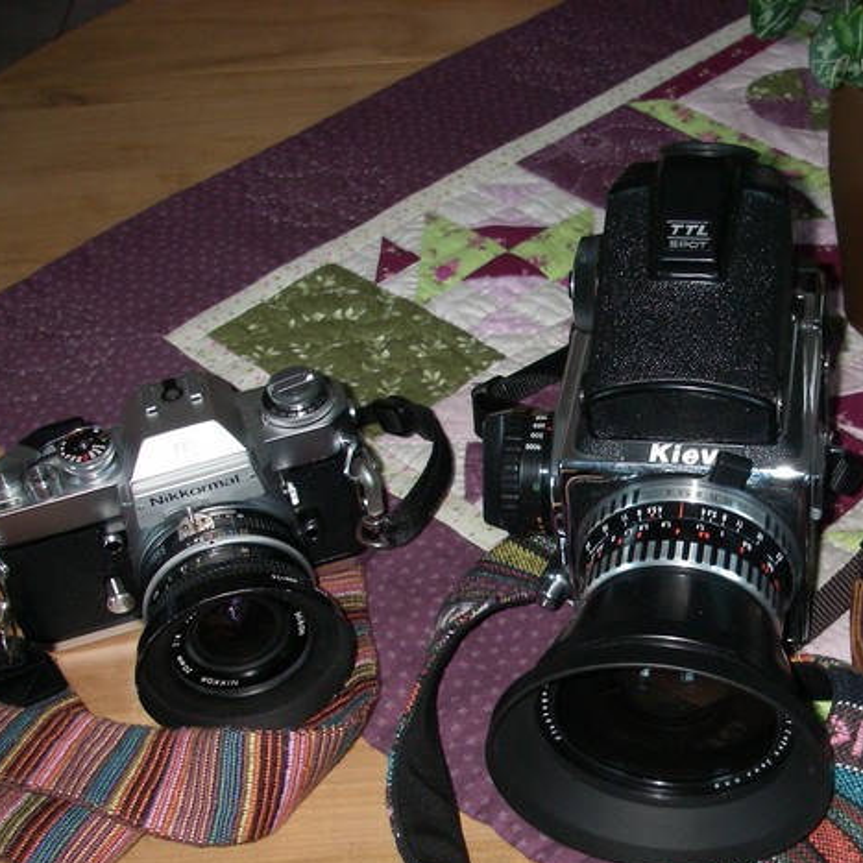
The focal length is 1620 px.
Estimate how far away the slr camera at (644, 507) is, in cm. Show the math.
Endpoints: (675, 144), (700, 862)
Physical size: about 27.0 cm
Size in pixels = sqrt((700 - 675)^2 + (862 - 144)^2) = 718 px
Distance = focal length * physical size / size in pixels = 1620 * 27.0 / 718 = 60.9 cm
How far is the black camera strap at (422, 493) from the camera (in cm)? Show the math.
Endpoints: (399, 396), (403, 546)
Physical size: about 6.4 cm
Size in pixels = sqrt((403 - 399)^2 + (546 - 396)^2) = 150 px
Distance = focal length * physical size / size in pixels = 1620 * 6.4 / 150 = 69.1 cm
